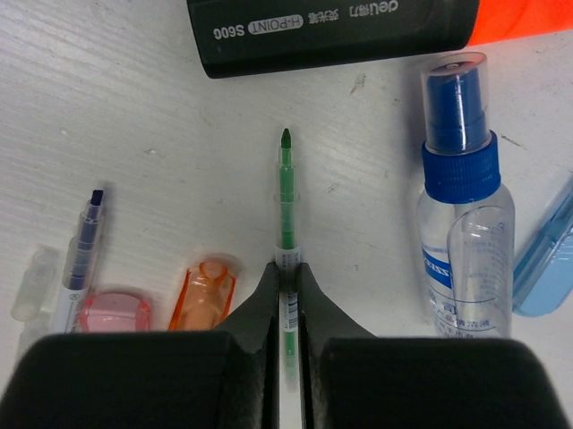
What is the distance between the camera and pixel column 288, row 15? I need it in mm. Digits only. 87
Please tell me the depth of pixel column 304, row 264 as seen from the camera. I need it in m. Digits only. 0.139
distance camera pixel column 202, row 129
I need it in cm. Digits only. 11.5
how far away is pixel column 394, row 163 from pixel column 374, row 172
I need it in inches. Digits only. 0.3
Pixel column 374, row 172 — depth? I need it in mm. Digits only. 129
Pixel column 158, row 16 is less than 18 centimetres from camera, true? yes
